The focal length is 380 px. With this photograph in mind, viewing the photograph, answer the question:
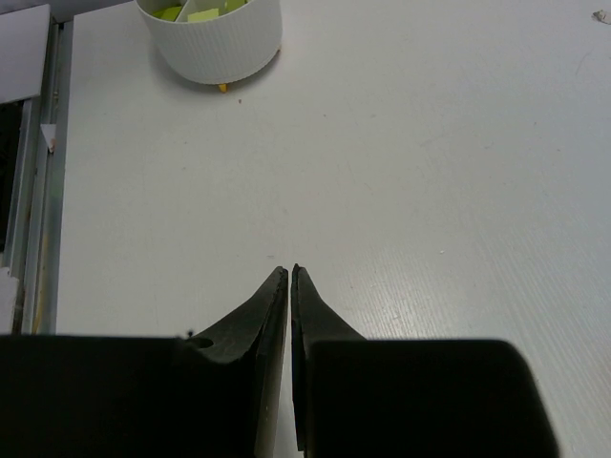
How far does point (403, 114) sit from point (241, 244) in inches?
8.68

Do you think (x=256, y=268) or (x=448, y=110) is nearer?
(x=256, y=268)

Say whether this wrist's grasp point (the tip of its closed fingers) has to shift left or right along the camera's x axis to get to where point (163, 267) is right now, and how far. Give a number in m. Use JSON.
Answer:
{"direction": "left", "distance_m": 0.127}

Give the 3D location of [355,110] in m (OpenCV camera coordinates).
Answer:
(0.055, -0.136, 0.409)

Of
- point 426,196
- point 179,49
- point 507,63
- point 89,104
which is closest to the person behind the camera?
point 426,196

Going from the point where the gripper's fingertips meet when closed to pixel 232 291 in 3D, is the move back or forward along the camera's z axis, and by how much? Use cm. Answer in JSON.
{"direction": "forward", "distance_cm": 18.2}

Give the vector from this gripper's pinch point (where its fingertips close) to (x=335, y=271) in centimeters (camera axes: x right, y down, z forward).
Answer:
(3.3, 1.6, 18.1)

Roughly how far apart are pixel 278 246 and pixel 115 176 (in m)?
0.203

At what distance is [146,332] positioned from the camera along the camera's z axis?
0.324 meters

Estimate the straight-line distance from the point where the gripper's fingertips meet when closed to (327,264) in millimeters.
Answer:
187

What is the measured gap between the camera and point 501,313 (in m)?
0.302

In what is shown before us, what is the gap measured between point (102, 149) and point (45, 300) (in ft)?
0.569

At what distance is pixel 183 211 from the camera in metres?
0.373

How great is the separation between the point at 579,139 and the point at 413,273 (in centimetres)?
22.2

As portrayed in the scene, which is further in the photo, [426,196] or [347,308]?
[426,196]

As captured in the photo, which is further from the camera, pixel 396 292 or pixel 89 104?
pixel 89 104

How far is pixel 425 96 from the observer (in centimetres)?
40.8

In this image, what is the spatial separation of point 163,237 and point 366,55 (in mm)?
312

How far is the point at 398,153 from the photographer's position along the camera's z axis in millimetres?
379

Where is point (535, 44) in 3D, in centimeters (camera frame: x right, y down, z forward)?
(26.4, -21.9, 42.5)

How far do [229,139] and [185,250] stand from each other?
0.439 feet

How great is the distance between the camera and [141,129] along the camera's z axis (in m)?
0.427

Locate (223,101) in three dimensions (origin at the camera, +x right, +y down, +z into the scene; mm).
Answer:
(-95, -155, 434)

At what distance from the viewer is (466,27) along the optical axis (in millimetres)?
449

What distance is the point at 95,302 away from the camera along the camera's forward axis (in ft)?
1.115

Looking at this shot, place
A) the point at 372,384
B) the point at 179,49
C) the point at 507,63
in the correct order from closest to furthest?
1. the point at 372,384
2. the point at 179,49
3. the point at 507,63

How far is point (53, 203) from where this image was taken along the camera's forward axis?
1.338 feet
